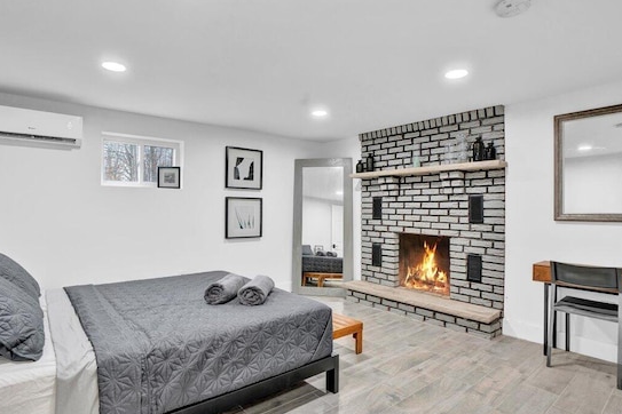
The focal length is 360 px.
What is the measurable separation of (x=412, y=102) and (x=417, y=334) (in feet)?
7.72

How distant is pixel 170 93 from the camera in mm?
3282

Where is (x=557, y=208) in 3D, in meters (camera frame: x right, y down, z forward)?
(2.27, 0.02, 3.37)

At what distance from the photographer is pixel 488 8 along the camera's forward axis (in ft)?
6.30

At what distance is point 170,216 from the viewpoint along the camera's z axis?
423cm

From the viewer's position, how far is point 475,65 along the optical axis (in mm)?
2672

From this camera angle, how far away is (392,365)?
2942mm

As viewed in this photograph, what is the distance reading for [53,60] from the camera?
252 centimetres

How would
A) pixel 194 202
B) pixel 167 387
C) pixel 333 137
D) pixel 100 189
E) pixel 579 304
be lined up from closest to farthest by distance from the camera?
1. pixel 167 387
2. pixel 579 304
3. pixel 100 189
4. pixel 194 202
5. pixel 333 137

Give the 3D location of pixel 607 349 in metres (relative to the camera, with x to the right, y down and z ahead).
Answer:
(2.53, 1.22, 3.13)

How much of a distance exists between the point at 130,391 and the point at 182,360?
0.27 m

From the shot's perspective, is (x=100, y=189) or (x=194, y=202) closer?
(x=100, y=189)

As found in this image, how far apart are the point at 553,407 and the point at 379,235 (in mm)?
2817

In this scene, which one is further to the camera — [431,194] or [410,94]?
[431,194]

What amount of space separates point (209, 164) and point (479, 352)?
3627mm

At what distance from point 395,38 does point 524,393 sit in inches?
101

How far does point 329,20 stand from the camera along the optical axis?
6.65 feet

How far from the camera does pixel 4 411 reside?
1449 millimetres

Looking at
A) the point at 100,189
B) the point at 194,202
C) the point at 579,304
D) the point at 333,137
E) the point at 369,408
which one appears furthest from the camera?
the point at 333,137

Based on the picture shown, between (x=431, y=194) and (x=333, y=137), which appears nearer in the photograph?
(x=431, y=194)

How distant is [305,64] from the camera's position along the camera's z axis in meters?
2.65

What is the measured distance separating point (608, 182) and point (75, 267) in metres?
5.01

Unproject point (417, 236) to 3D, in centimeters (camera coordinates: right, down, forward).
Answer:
(141, 39, 480)
